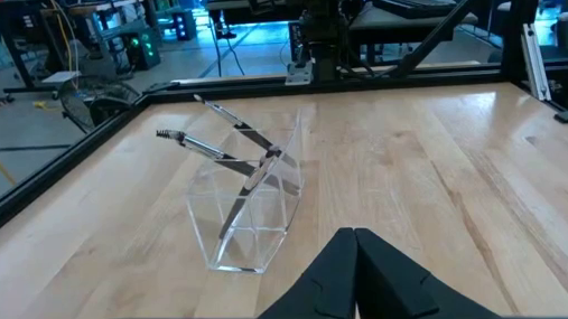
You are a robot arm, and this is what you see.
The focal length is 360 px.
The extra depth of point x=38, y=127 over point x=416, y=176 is 2951 millimeters.
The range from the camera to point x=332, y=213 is 384 millimeters.
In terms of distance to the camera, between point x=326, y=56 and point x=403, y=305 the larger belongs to point x=326, y=56.
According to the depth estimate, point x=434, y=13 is 1034 millimeters from the camera.
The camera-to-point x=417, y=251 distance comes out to 317 millimeters.
